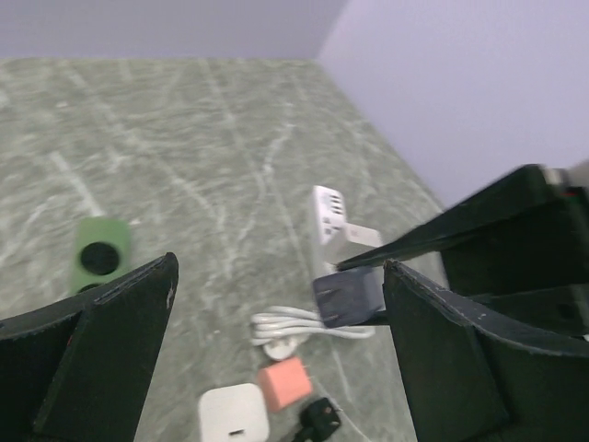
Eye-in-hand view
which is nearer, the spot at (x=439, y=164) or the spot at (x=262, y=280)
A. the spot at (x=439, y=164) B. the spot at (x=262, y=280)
B. the spot at (x=262, y=280)
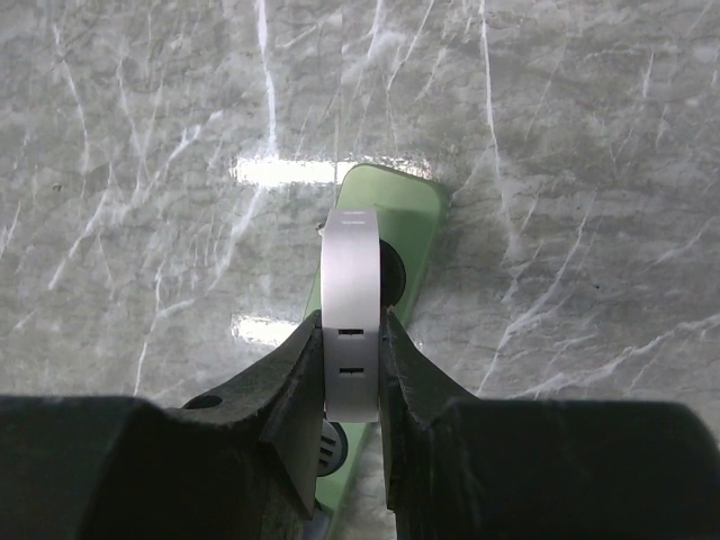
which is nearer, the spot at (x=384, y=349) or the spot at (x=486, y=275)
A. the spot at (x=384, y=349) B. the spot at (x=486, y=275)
A. the spot at (x=384, y=349)
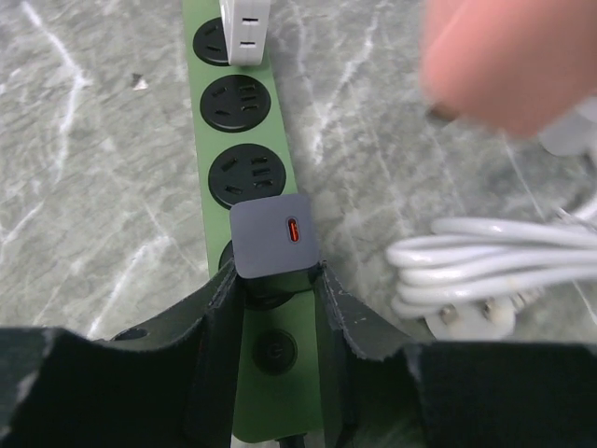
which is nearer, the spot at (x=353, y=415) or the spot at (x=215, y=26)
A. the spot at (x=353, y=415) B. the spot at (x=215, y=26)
A. the spot at (x=353, y=415)
